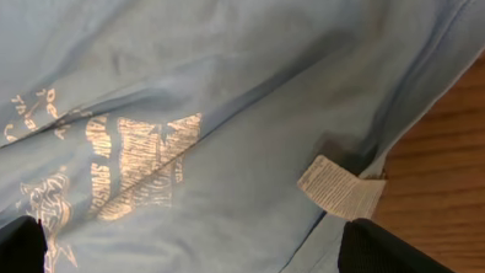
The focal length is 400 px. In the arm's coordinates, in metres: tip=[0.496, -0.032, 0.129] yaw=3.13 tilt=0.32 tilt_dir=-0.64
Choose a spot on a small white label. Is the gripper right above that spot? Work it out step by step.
Small white label: pixel (346, 194)
Going straight down, the gripper lands at: (255, 100)
Offset right in the image: about 0.051 m
Offset up in the image: about -0.045 m
Image right, in the arm's axes = (cos(yaw), sin(yaw)) = (cos(3.13), sin(3.13)) = (-1.000, 0.012)
Image up, in the arm's axes = (-sin(yaw), cos(yaw)) = (-0.012, -1.000)
Move = offset right * image right + offset up * image up = 0.051 * (-1.000, 0.012) + (-0.045) * (-0.012, -1.000) = (-0.050, 0.046) m
New position = tip + move = (0.496, -0.032) + (-0.050, 0.046) = (0.446, 0.014) m
Distance to move = sqrt((-0.050)^2 + 0.046^2) = 0.068 m
Lined up (within 0.02 m)? 0.068 >= 0.02, so no
